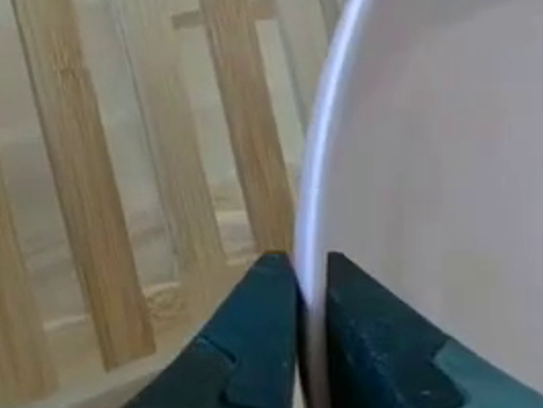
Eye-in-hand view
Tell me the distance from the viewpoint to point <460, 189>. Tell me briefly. Approximately 0.137 m.
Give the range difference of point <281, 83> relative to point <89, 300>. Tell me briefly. It's 0.033 m deeper.
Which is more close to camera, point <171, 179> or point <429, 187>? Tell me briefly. Point <429, 187> is closer to the camera.
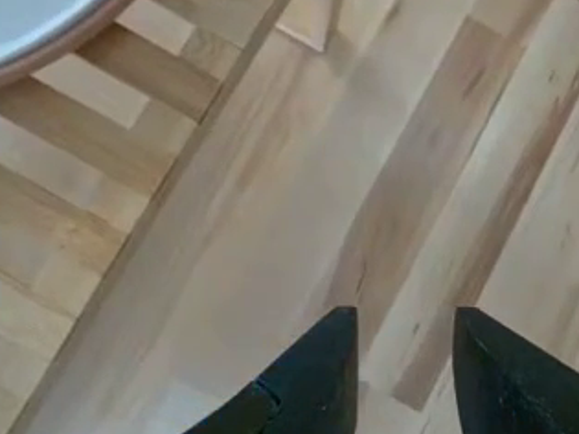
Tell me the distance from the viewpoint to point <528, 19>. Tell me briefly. Approximately 0.371 m.
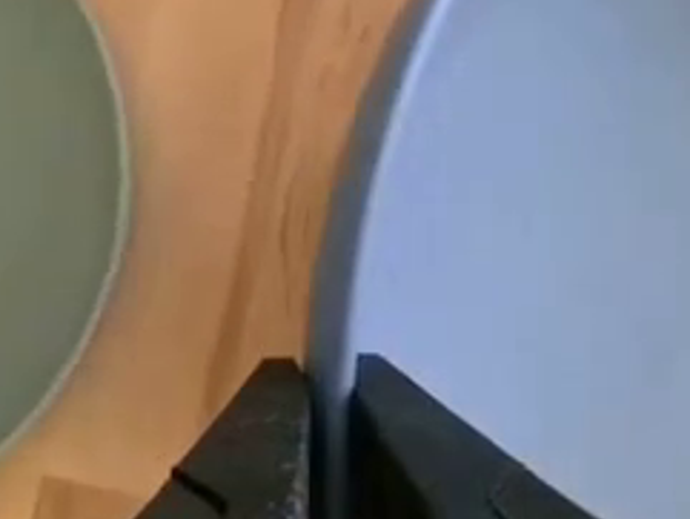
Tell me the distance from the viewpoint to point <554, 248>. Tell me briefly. Approximately 0.144 m.
